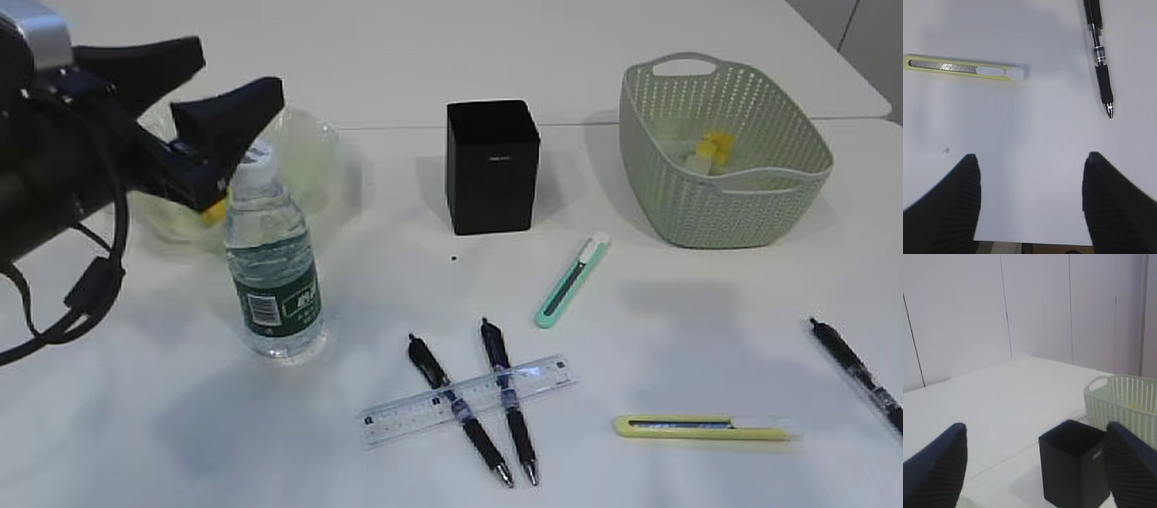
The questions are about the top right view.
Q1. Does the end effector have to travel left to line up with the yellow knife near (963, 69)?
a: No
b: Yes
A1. b: Yes

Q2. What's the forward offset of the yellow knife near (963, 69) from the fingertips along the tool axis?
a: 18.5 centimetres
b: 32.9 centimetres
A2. a: 18.5 centimetres

